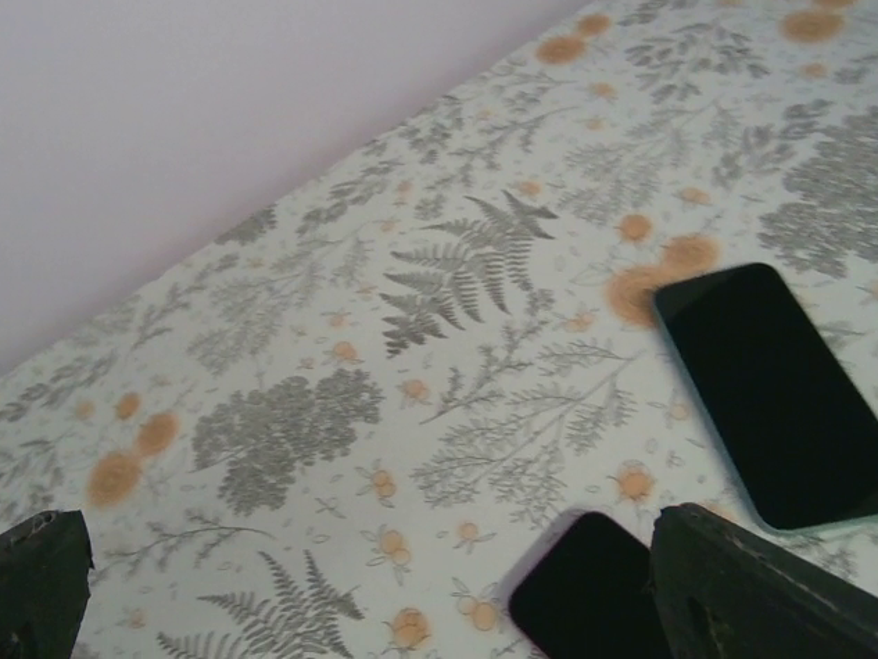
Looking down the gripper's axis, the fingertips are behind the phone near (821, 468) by 0.16 meters.
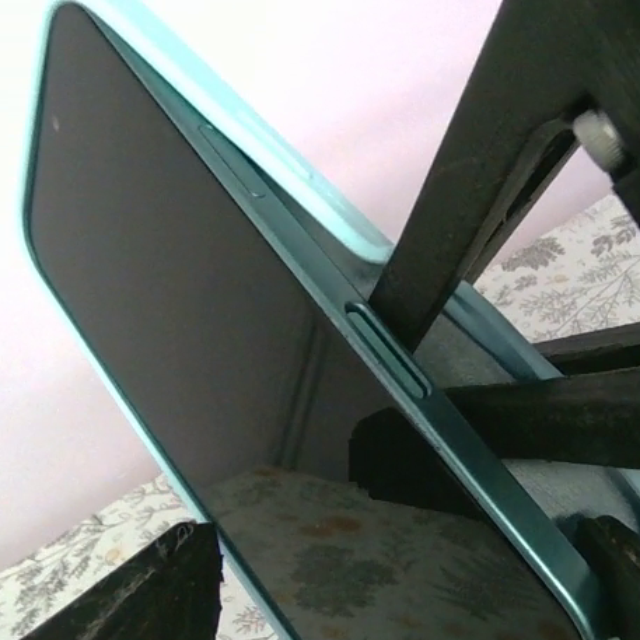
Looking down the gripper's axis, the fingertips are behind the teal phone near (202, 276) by 0.03 meters.
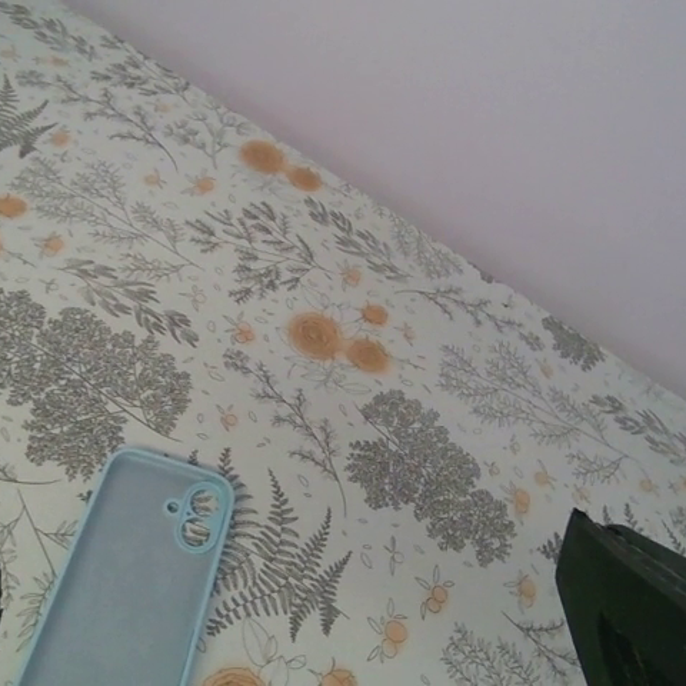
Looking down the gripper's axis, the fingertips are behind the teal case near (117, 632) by 0.14 meters.
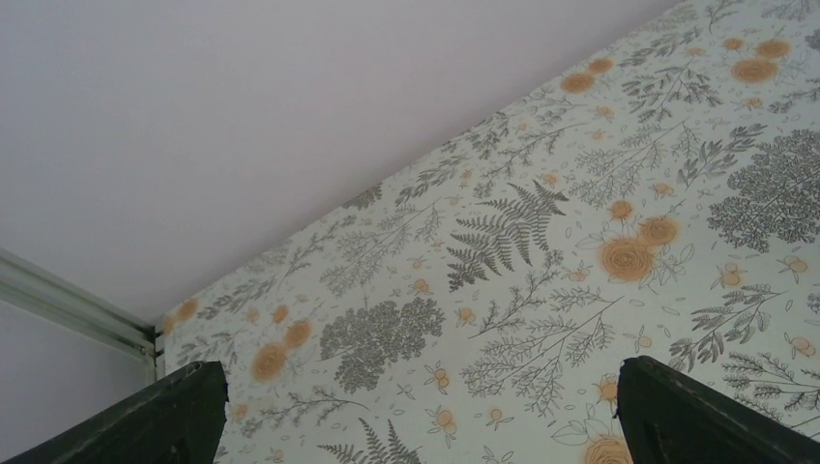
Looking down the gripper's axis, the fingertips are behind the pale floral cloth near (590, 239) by 0.29 meters.
